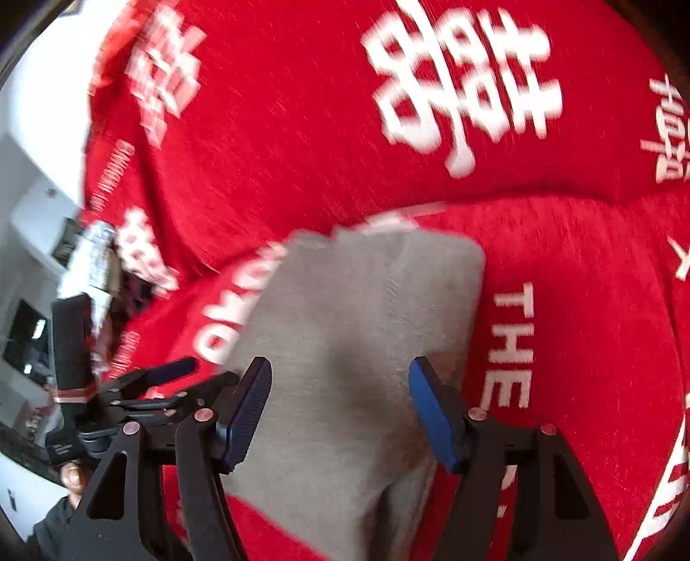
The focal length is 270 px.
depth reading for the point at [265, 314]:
249 mm
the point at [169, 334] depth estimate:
531 mm
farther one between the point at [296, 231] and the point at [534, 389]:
The point at [296, 231]
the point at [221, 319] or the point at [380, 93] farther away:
The point at [221, 319]
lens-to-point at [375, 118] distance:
215 mm
